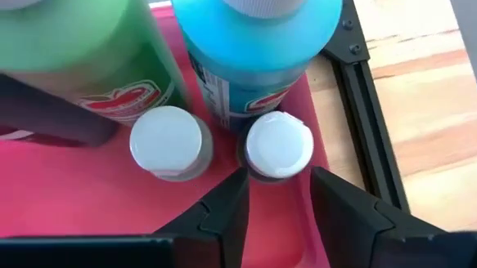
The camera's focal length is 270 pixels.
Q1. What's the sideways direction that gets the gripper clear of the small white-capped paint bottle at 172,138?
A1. right

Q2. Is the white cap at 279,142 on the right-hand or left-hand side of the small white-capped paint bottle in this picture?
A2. right

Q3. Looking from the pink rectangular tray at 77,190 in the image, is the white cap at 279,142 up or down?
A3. up

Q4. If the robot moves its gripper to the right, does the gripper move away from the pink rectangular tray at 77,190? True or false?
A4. true

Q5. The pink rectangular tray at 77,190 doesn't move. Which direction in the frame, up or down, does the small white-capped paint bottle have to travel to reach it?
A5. down

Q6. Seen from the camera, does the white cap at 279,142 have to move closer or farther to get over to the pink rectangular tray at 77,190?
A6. farther

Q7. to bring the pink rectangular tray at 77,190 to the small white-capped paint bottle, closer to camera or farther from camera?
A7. closer

